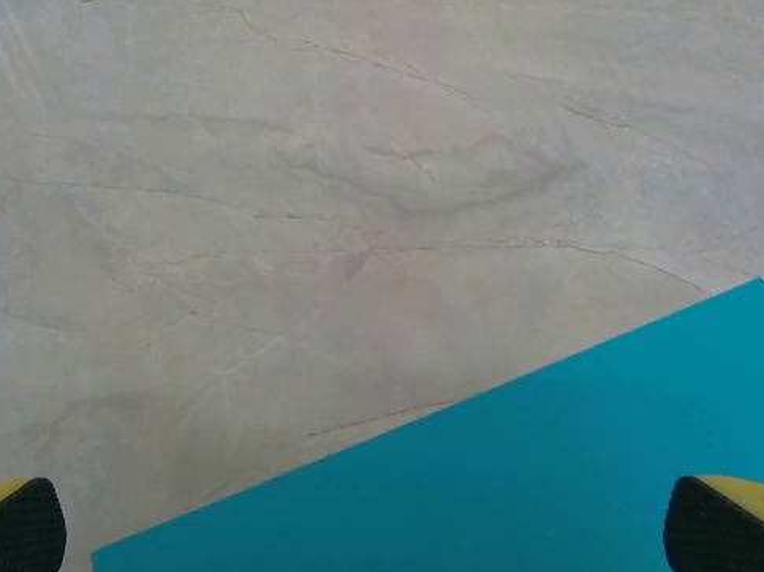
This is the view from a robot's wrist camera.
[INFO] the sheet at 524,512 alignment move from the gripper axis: right: 1.5 inches and down: 1.5 inches
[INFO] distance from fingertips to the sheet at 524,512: 2.5 inches
